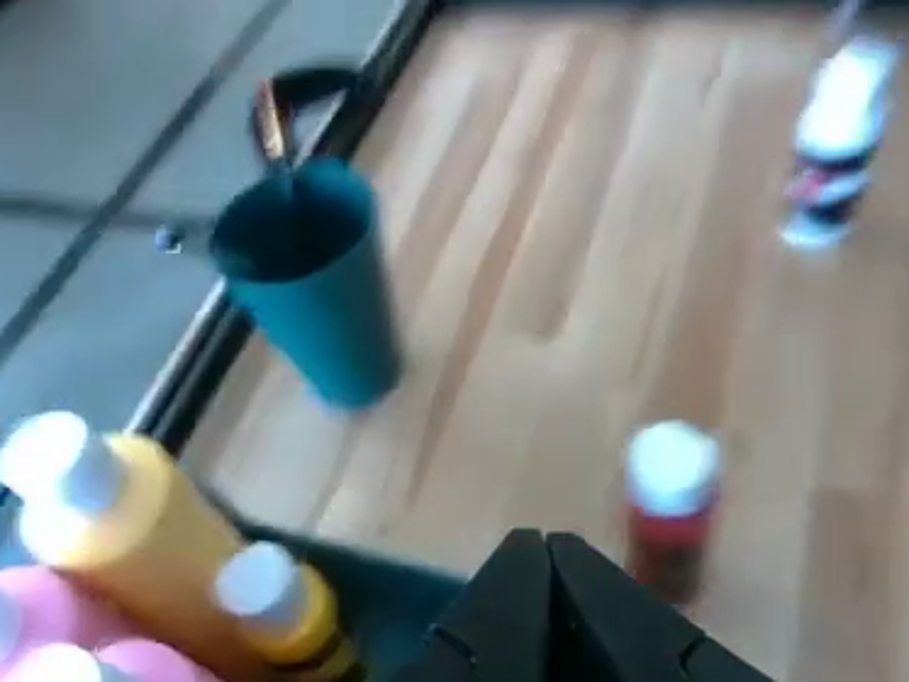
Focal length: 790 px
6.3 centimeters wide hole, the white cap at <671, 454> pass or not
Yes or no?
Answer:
Yes
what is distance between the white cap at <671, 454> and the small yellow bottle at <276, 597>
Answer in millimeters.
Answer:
About 140 millimeters
